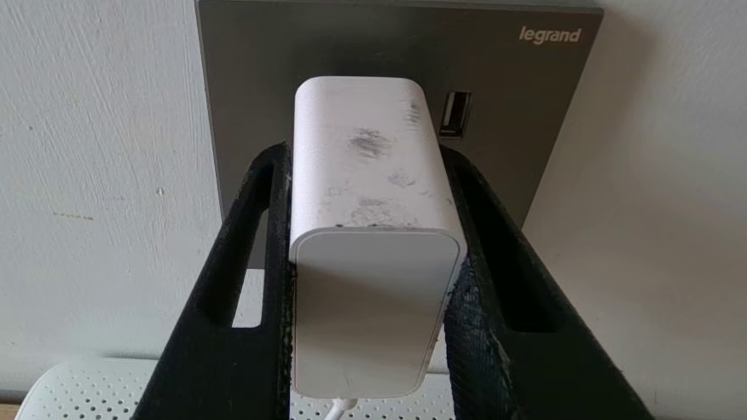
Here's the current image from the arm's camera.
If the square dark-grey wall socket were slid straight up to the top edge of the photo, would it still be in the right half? Yes.
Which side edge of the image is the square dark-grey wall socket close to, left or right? Right.
